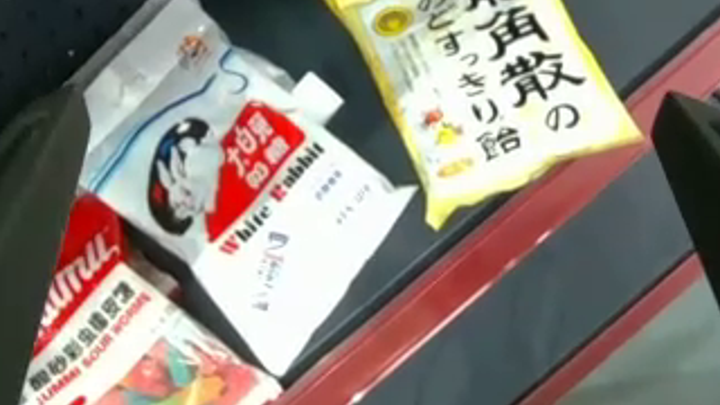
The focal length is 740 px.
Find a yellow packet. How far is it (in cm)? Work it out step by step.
Pixel: (505, 104)
Endpoints: (385, 101), (569, 22)
Size in pixels = sqrt((569 - 385)**2 + (101 - 22)**2) = 200 px
Actual size ~ 12.3 cm
Depth = focal length * actual size / size in pixels = 740 * 12.3 / 200 = 45.5 cm
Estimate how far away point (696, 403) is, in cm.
82.1
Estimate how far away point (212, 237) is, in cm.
44.5
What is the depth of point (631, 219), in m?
0.81
